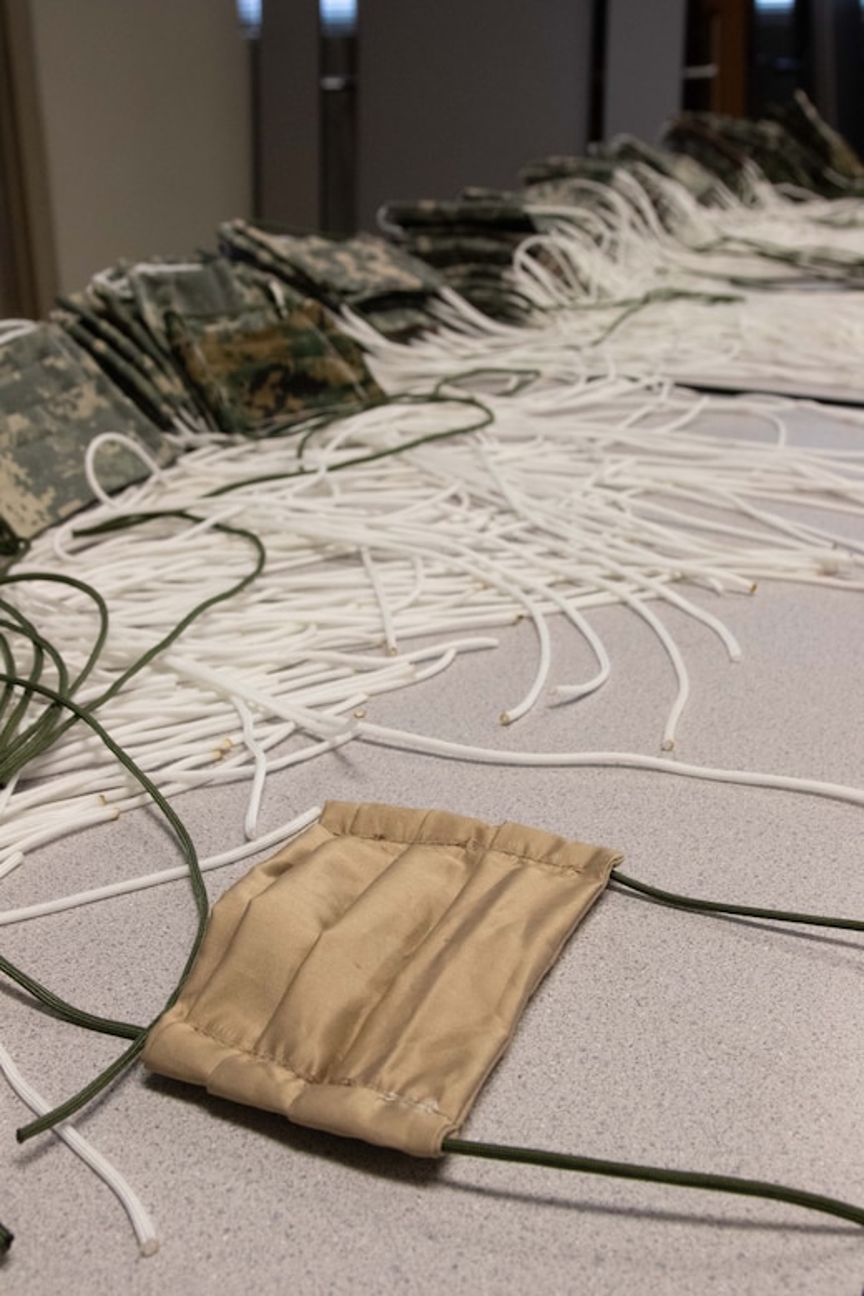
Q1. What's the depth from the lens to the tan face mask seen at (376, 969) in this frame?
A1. roughly 70.6 centimetres

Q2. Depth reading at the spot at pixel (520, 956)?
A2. roughly 71.2 centimetres

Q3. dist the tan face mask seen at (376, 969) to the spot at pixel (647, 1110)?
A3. roughly 10.7 centimetres

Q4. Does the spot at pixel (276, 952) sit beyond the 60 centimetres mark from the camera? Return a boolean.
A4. true

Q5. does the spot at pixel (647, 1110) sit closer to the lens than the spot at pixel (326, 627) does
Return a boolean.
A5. true

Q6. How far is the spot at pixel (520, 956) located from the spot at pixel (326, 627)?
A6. roughly 28.5 centimetres

